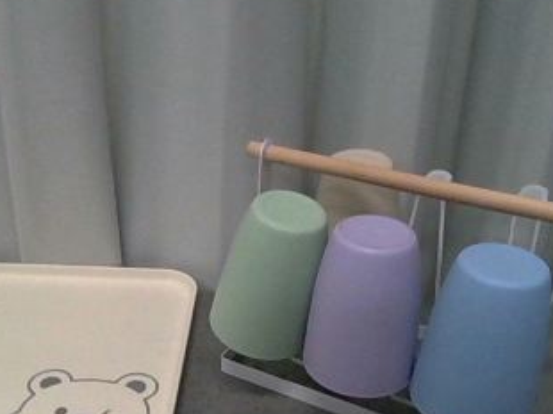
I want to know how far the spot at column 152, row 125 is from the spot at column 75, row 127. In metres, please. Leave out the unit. 0.07
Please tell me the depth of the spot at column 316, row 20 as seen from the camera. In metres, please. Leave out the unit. 0.64
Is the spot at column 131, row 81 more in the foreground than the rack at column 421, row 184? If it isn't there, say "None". No.
